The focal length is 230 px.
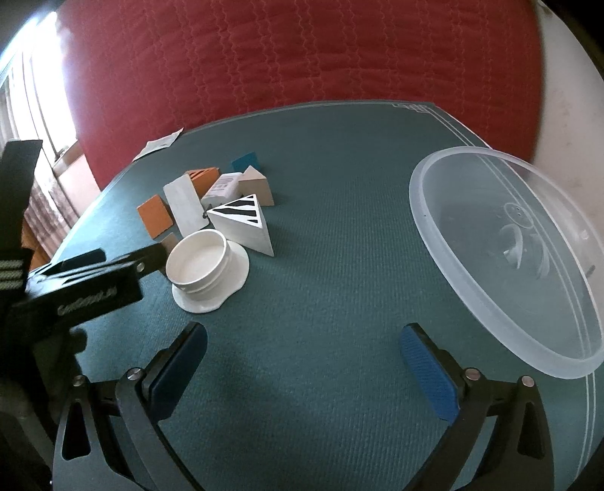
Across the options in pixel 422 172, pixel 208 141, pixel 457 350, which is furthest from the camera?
pixel 208 141

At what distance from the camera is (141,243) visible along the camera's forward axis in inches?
8.46

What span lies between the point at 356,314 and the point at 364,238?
6.2 centimetres

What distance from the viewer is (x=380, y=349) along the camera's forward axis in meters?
0.12

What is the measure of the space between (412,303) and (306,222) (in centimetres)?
10.4

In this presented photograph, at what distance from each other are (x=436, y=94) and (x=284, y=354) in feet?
2.22

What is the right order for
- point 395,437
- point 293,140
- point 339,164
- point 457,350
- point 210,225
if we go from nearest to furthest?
point 395,437 → point 457,350 → point 210,225 → point 339,164 → point 293,140

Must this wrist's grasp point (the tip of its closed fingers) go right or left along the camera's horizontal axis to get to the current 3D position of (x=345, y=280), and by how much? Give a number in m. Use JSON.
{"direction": "right", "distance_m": 0.027}

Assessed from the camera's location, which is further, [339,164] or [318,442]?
[339,164]

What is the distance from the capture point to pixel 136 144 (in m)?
0.55

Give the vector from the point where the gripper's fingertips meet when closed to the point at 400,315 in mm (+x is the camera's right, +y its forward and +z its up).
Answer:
(58, 1, 0)

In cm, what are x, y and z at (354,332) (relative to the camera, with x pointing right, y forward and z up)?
(3.0, 12.9, -4.5)

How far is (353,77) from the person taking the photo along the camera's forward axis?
0.44 m

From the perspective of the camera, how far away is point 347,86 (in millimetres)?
458

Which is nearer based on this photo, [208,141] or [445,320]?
[445,320]

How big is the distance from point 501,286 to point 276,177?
23.6cm

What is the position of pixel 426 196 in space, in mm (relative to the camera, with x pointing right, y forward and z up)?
(81, 134, 38)

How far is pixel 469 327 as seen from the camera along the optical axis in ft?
0.38

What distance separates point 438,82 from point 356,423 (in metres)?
0.70

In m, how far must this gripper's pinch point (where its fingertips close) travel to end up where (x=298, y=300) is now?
0.02

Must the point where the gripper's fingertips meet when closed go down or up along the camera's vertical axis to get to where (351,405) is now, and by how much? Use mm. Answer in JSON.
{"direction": "down", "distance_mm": 42}

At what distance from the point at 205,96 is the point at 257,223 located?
56.6cm

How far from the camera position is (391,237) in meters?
0.17

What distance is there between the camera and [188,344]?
89 mm

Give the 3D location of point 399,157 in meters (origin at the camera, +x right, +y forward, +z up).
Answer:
(0.114, 0.241, 0.116)

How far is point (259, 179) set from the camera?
18.9cm
